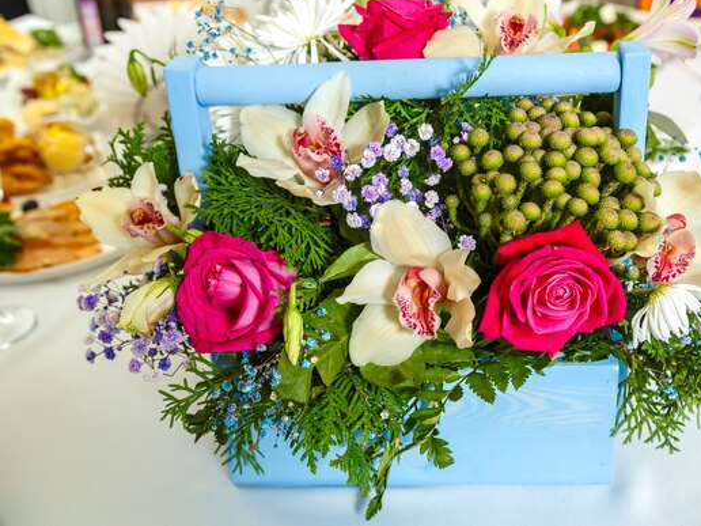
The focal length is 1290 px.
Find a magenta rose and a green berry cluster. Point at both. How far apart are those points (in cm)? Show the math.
Magenta rose: at (552, 291), depth ≈ 67.9 cm
Green berry cluster: at (554, 176), depth ≈ 70.0 cm
Difference across the image ≈ 6.2 cm
Depth difference = 70.0 - 67.9 = 2.1 cm
Total distance = sqrt(difference across the image^2 + depth difference^2) = sqrt(6.2^2 + 2.1^2) = 6.5 cm
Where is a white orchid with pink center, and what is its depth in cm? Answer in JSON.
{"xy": [501, 23], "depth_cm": 79.7}
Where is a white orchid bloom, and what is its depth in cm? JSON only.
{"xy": [409, 288], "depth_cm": 70.6}
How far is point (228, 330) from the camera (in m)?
0.707
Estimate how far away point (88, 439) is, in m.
0.859
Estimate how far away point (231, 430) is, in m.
0.764
